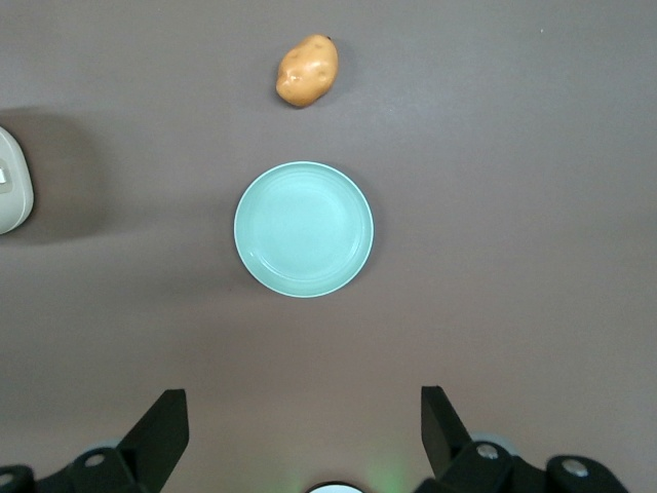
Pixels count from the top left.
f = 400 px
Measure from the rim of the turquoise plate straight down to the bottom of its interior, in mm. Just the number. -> 12
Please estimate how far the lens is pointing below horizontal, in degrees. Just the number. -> 76
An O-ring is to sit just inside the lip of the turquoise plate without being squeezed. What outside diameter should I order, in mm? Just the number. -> 179
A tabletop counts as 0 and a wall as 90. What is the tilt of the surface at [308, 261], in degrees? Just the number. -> 2
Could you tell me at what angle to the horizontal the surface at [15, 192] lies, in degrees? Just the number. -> 88
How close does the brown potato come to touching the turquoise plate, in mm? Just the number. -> 73
